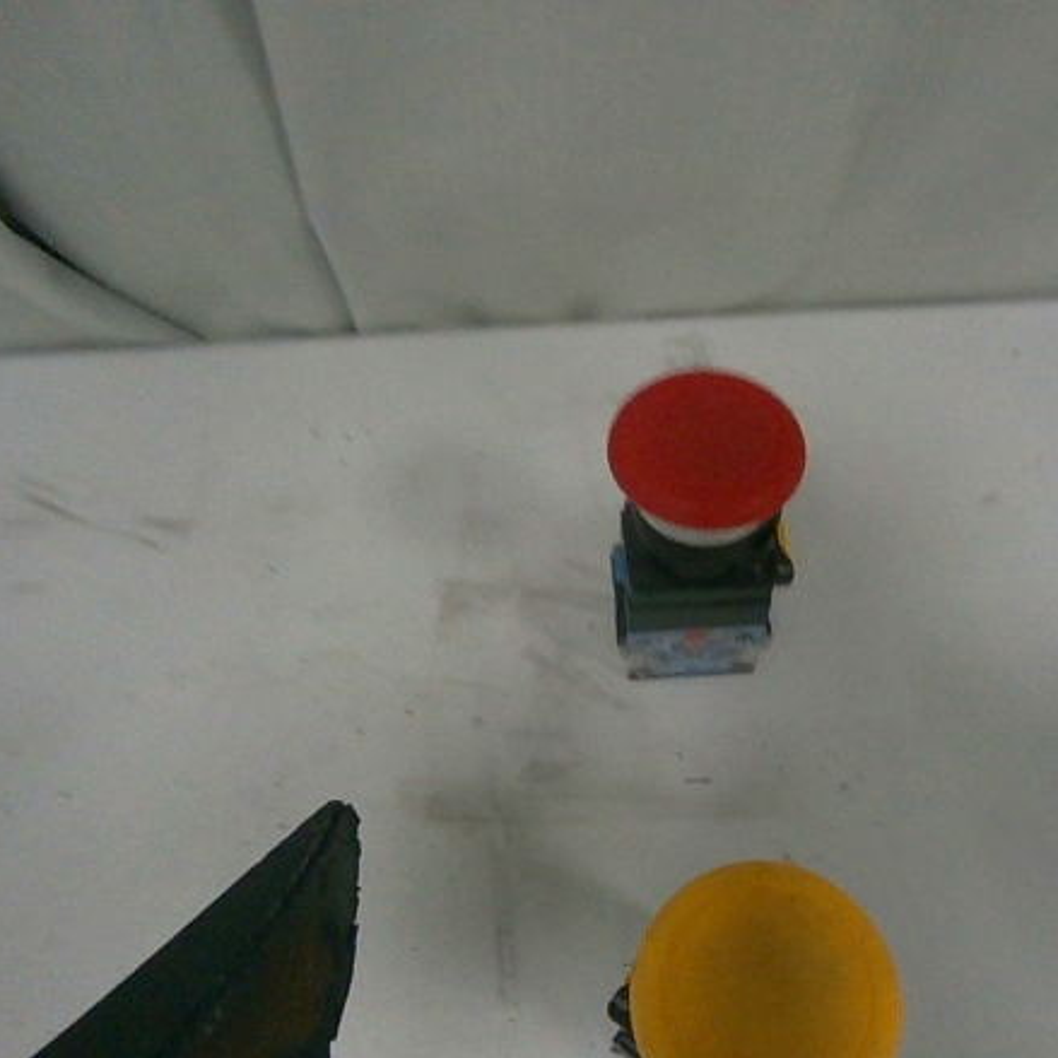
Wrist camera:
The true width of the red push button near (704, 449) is 3.7 centimetres.
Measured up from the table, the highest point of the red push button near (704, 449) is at 7.7 centimetres.
